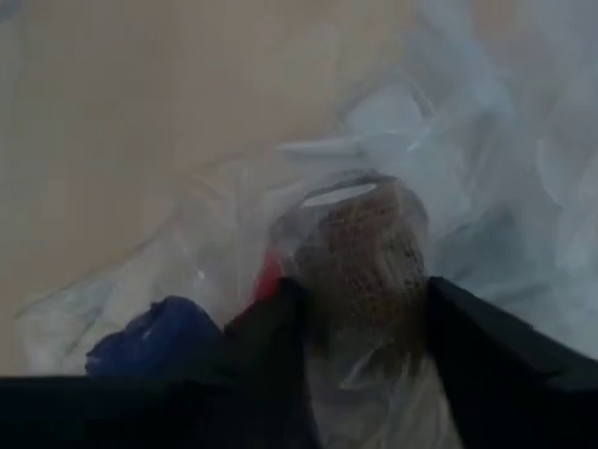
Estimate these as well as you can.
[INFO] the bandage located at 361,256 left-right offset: Left: 0.3 centimetres
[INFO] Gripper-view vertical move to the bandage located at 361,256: Up
